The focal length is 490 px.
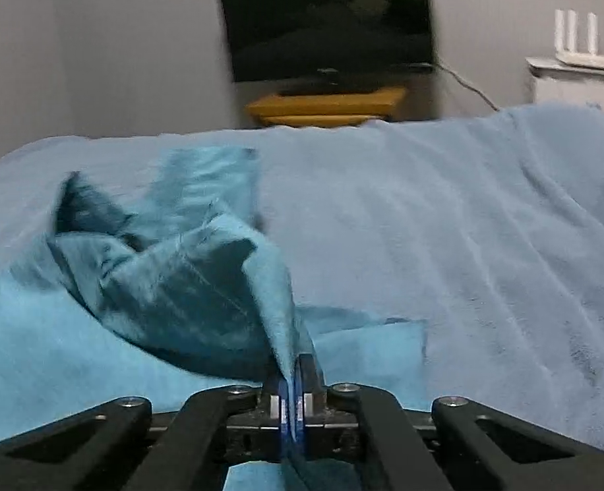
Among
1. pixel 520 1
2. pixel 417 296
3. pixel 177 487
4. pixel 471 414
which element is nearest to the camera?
pixel 177 487

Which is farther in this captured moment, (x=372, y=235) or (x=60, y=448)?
(x=372, y=235)

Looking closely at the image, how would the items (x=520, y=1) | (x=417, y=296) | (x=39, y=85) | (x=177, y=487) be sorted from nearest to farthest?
(x=177, y=487) → (x=417, y=296) → (x=520, y=1) → (x=39, y=85)

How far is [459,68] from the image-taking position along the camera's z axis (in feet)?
5.880

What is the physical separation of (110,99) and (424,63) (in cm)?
161.8

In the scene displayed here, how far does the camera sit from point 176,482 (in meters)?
0.063

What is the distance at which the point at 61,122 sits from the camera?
2.439m

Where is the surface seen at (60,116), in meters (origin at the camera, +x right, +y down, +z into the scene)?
(-1.340, -0.718, 2.425)

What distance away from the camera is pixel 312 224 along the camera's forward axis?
589 mm

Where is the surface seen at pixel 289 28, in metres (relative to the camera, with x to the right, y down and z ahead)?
(-0.046, -0.861, 1.807)

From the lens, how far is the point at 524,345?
1.202 ft

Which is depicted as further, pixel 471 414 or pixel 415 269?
pixel 415 269

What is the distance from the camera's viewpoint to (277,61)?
1892 mm

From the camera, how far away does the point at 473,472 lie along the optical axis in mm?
70

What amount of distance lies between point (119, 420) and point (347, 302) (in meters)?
0.381

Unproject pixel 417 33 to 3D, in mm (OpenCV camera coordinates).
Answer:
(438, -800, 1691)

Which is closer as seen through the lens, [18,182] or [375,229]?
[375,229]

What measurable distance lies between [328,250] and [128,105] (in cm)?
217.8

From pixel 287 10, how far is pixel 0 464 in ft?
6.465

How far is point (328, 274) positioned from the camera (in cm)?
49.8

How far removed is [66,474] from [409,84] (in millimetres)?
2015

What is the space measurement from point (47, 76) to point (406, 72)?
6.125 feet

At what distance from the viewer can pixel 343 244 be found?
546 mm
